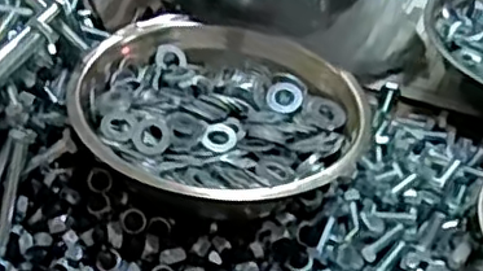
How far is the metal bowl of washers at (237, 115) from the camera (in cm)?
49.9
